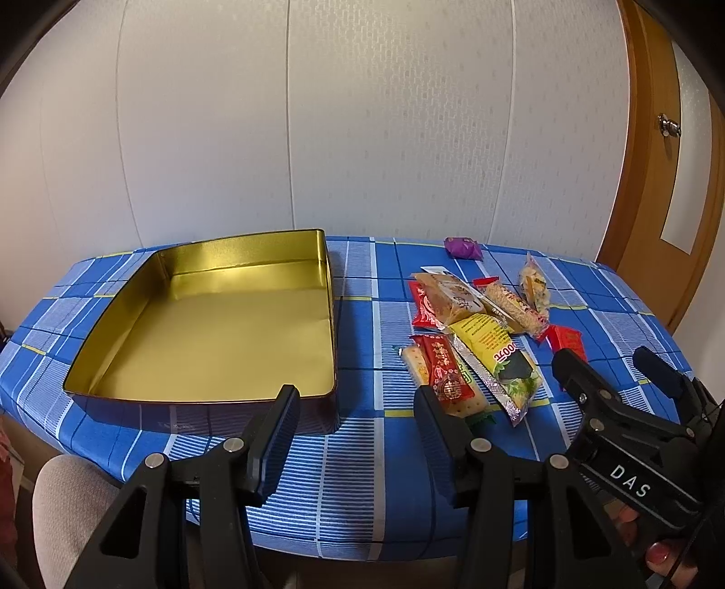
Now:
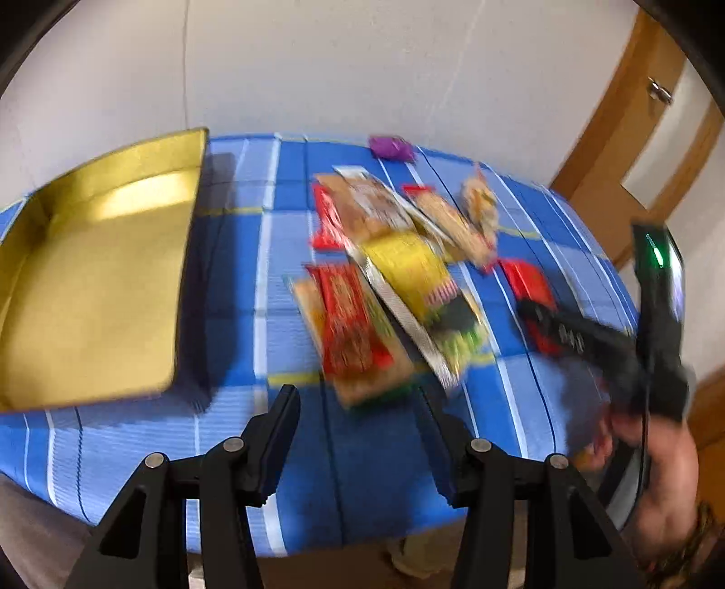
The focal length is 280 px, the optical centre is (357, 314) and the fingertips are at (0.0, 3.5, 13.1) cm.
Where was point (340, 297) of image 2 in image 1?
[438, 355]
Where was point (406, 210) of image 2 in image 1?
[478, 297]
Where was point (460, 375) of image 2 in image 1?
[521, 409]
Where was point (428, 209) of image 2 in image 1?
[493, 297]
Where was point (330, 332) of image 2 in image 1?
[433, 378]
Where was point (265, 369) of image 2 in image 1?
[382, 406]
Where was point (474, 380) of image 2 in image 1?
[533, 415]
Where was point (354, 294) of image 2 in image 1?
[448, 353]
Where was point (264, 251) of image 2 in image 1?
[376, 328]
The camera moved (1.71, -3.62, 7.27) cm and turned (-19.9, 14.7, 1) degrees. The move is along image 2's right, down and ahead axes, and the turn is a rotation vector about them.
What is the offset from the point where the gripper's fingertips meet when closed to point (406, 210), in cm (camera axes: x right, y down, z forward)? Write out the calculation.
In image 1: (478, 297)
Lens distortion: too large to triangulate
Estimated depth ≈ 23.0 cm
Right of the camera ≈ 4.3 cm
Down from the camera ≈ -9.1 cm
Offset = (right, down, depth) − fingertips = (4.3, -9.1, 23.0) − (0.0, 3.5, 13.1) = (4.3, -12.6, 9.9) cm
Is that point where the fingertips would close? no
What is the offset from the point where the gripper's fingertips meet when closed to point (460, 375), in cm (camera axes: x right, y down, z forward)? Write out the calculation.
In image 1: (521, 409)
Lens distortion: too large to triangulate
Estimated depth ≈ 16.1 cm
Right of the camera ≈ 6.3 cm
Down from the camera ≈ 3.7 cm
Offset = (right, down, depth) − fingertips = (6.3, 3.7, 16.1) − (0.0, 3.5, 13.1) = (6.3, 0.2, 3.0) cm
Is that point where the fingertips would close? no
